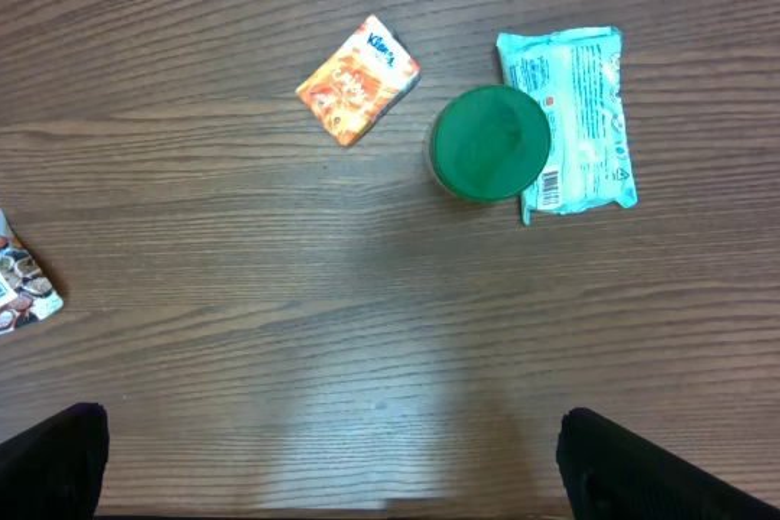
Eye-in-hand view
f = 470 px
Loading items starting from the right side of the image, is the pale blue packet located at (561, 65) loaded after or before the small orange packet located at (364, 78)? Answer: Before.
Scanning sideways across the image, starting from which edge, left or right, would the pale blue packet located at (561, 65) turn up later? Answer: Left.
